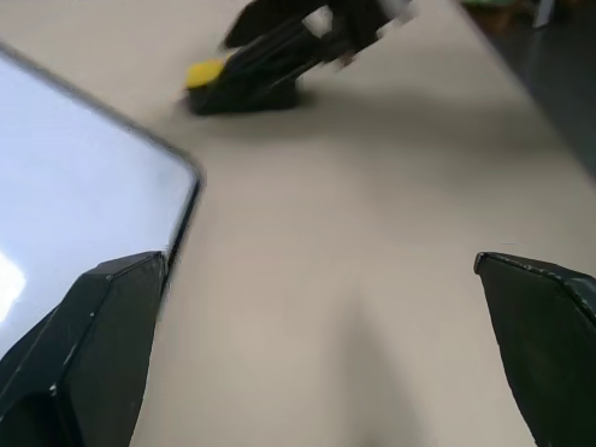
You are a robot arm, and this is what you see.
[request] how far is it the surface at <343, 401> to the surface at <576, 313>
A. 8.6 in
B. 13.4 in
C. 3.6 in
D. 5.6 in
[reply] C. 3.6 in
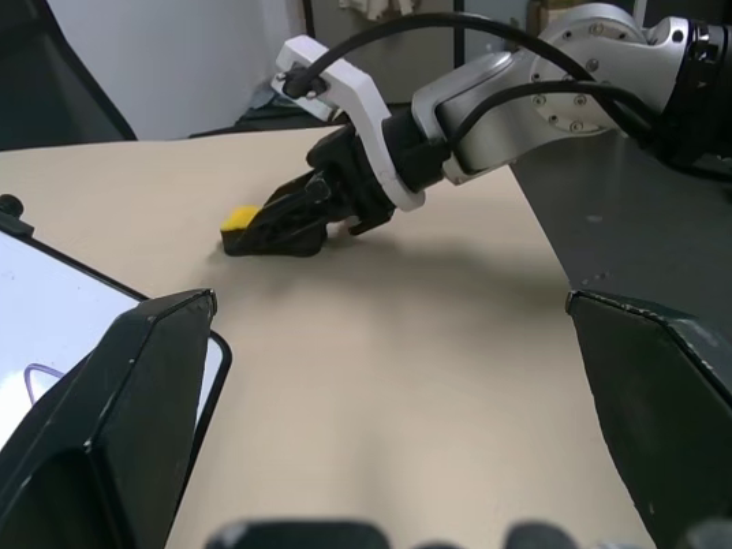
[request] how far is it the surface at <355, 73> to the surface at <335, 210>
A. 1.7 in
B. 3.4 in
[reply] B. 3.4 in
